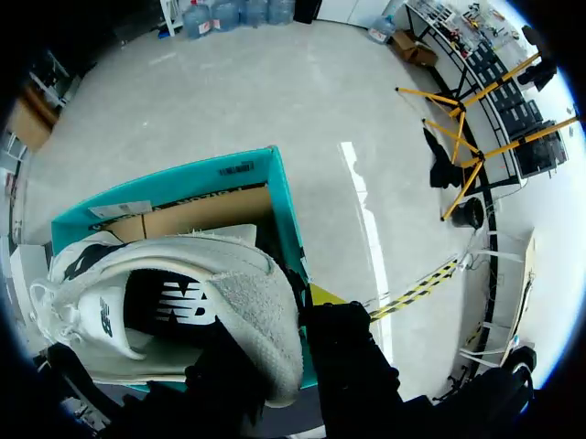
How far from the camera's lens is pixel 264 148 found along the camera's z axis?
0.186 metres

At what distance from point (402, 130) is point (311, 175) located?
97.7 cm

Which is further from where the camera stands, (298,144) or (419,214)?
(419,214)

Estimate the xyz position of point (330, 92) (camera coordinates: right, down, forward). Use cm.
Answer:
(28.0, -97.4, 129.1)

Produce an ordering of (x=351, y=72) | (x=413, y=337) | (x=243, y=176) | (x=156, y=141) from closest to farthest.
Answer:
(x=243, y=176)
(x=156, y=141)
(x=413, y=337)
(x=351, y=72)

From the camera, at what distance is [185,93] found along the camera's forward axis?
1097 mm

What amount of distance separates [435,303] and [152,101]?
295.5 centimetres

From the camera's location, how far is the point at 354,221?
3.941 ft

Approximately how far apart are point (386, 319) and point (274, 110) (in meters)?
1.709

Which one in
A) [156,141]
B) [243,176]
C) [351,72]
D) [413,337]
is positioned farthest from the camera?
[351,72]

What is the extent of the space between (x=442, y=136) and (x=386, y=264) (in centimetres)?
152.9

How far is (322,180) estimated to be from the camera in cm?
119.4

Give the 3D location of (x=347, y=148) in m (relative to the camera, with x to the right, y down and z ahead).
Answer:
(0.365, -0.467, 1.252)

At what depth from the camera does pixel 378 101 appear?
1367 millimetres

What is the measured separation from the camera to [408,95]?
1.466 meters

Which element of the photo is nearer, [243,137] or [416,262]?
[243,137]

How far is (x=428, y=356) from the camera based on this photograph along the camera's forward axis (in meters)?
1.203

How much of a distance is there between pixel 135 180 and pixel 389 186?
142.5cm

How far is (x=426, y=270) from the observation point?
126.4 centimetres

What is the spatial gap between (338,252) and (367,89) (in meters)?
1.425

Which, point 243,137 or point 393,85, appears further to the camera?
point 393,85

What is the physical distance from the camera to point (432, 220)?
132.1 centimetres

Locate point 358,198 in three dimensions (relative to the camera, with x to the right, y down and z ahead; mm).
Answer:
(419, -118, 1223)
